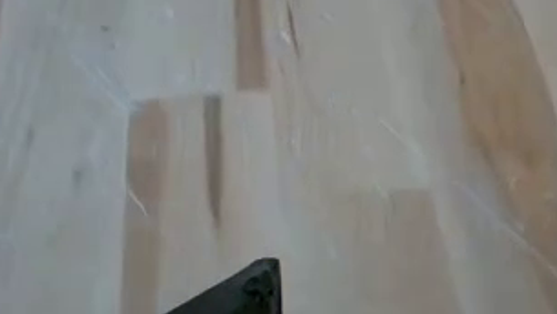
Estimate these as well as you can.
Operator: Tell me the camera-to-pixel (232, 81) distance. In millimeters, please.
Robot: Pixel (232, 81) sits 196 mm from the camera.
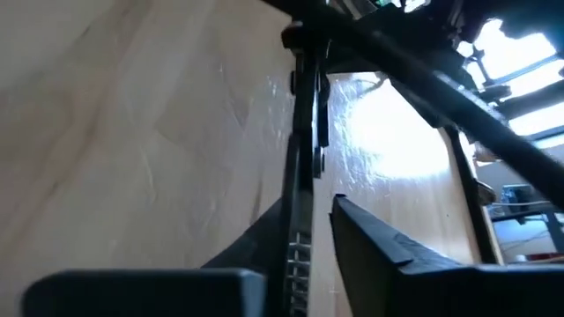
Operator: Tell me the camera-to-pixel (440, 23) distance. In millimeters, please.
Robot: Pixel (440, 23) sits 149 mm from the camera.
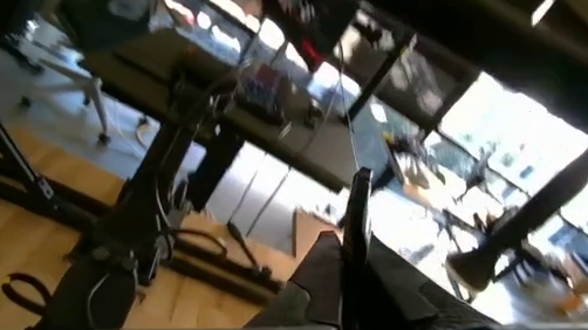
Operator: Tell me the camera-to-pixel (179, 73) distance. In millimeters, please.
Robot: Pixel (179, 73) sits 493 mm from the camera.
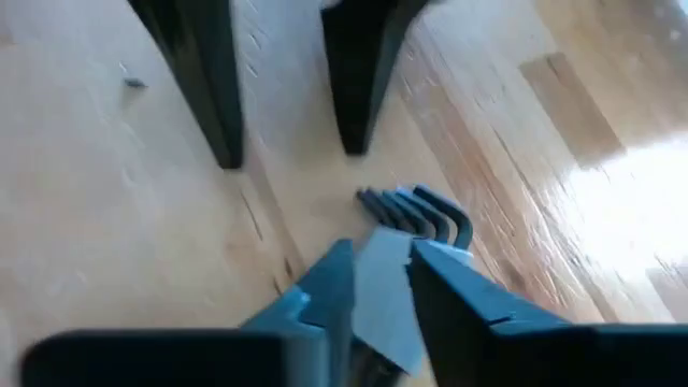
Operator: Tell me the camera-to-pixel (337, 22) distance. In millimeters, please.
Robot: Pixel (337, 22) sits 155 mm from the camera.
